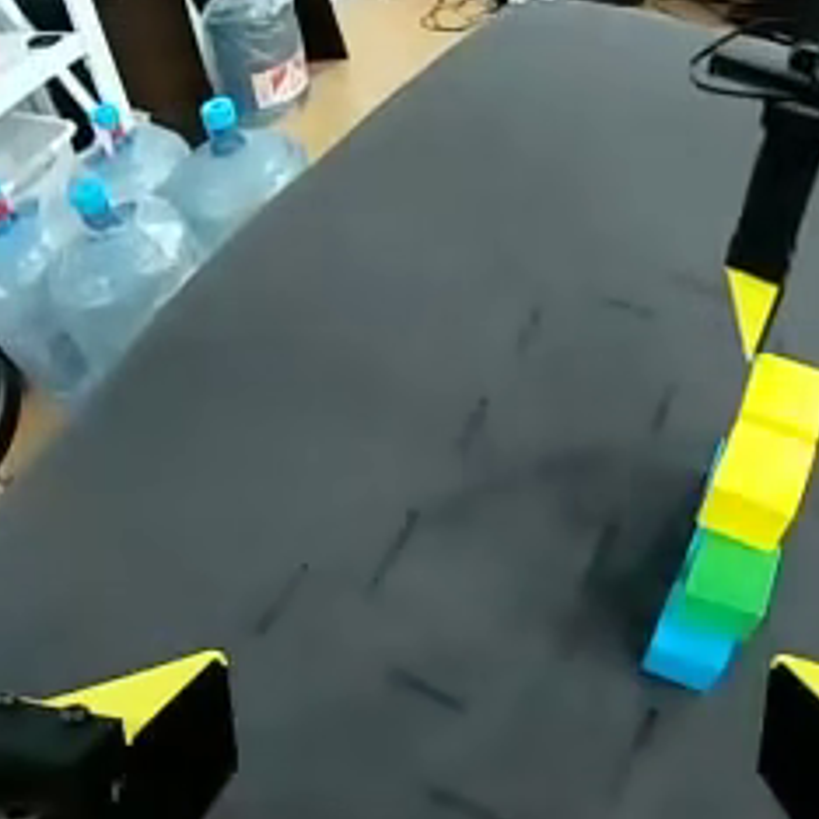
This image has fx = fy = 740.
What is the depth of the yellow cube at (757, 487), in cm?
25.5
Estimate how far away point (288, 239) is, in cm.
45.7
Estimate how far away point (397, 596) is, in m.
0.307
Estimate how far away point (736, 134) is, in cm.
51.6
